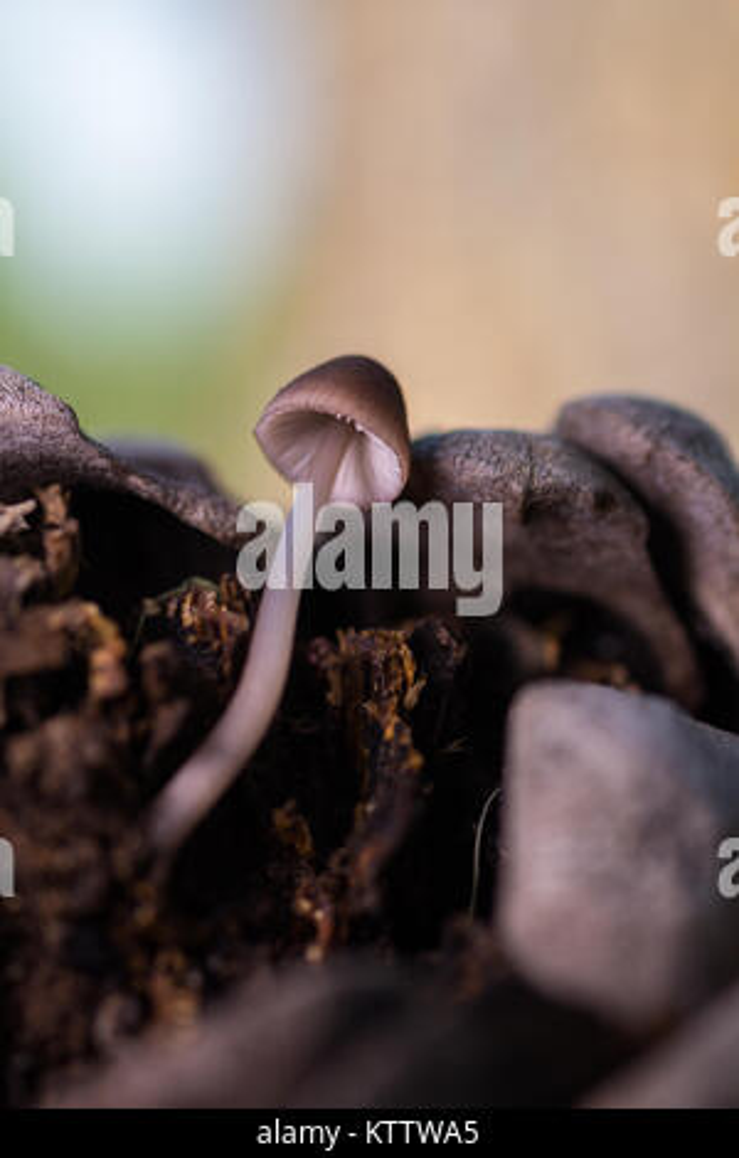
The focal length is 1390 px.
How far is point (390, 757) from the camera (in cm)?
7.6
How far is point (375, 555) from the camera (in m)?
0.09
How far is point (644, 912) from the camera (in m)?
0.06
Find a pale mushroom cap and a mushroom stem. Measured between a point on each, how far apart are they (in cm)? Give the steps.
Pale mushroom cap: pixel (328, 422), depth ≈ 8.8 cm
Mushroom stem: pixel (257, 671), depth ≈ 7.7 cm
Gap in the image plane ≈ 1.5 cm
Depth gap = 8.8 − 7.7 = 1.1 cm
Total distance = √(gap in the image plane² + depth gap²) = √(1.5² + 1.1²) = 1.9 cm
